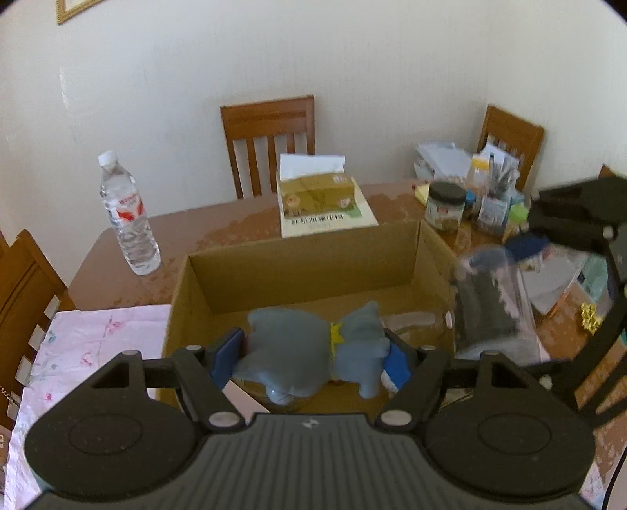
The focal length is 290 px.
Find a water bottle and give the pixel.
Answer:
(127, 216)

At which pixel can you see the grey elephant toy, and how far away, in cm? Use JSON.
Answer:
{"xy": [314, 353], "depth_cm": 12.6}

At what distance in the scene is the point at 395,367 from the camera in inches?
4.28

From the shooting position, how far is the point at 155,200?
124.6 centimetres

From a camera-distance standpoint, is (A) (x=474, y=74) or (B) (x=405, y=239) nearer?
(B) (x=405, y=239)

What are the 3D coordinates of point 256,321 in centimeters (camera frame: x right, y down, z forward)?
(-2.6, 2.7, 13.6)

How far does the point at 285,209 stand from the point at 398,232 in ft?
0.75

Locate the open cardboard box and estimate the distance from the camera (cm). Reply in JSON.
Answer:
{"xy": [298, 271], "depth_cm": 35.4}

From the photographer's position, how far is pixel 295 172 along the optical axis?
20.77 inches

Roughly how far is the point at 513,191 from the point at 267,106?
0.98 metres

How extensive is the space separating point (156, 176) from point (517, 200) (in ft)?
4.44

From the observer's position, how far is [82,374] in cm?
29.0

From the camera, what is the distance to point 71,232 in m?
1.23

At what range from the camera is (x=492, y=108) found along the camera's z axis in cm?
106.5

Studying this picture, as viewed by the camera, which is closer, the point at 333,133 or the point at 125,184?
the point at 125,184

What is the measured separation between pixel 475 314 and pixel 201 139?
1.26 metres

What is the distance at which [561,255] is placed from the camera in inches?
10.58

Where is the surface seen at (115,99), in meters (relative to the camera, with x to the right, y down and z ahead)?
(-0.849, -0.717, 0.910)

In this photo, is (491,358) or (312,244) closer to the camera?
(491,358)

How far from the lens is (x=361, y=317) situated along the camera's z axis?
13.1 centimetres
